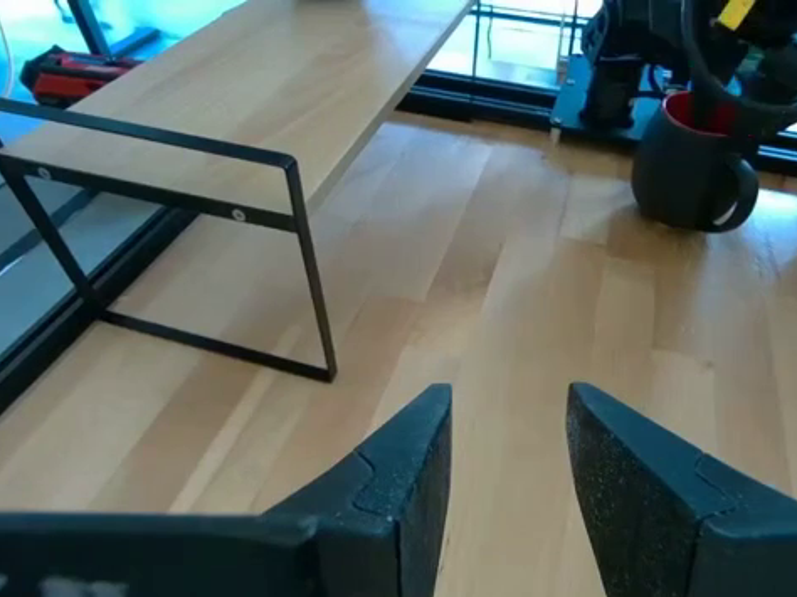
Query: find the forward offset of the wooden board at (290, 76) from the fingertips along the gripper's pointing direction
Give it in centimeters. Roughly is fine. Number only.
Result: 34
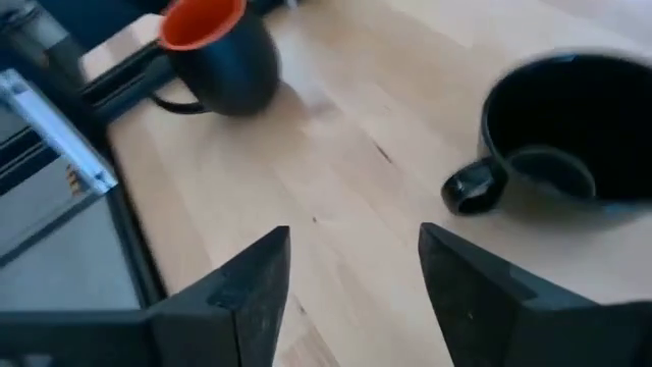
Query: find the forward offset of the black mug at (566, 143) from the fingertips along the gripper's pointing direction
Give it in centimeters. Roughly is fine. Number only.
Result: 15
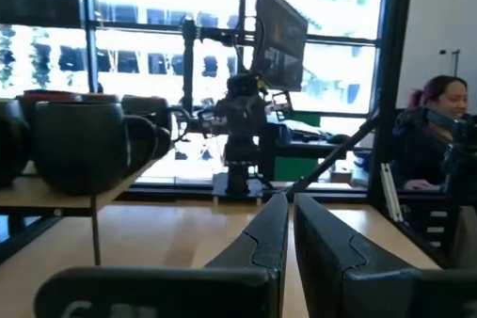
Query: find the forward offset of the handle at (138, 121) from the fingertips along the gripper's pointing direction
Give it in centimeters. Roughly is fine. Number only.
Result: 29
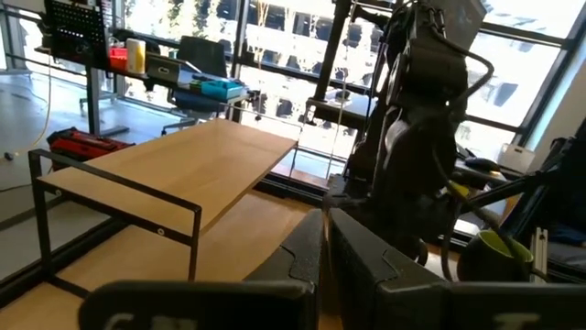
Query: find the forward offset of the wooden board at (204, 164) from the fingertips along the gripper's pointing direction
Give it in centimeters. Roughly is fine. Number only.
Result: 33
